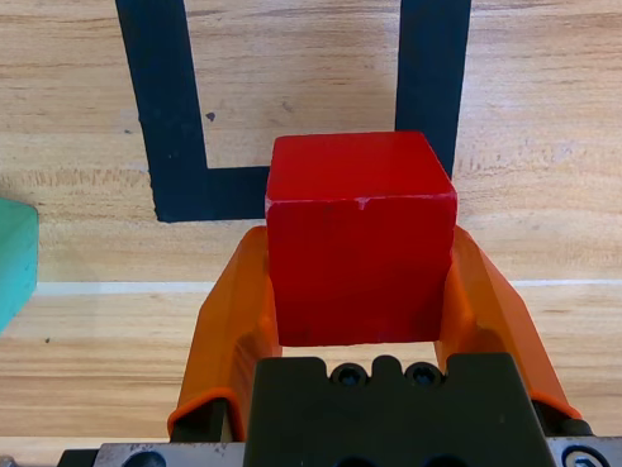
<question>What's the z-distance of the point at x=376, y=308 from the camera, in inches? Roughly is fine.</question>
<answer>Close to 5 in.</answer>
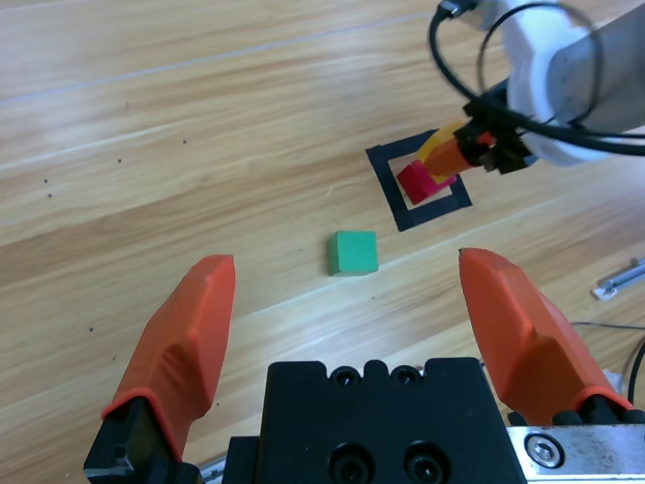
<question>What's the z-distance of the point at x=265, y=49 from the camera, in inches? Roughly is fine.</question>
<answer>Close to 19 in.</answer>
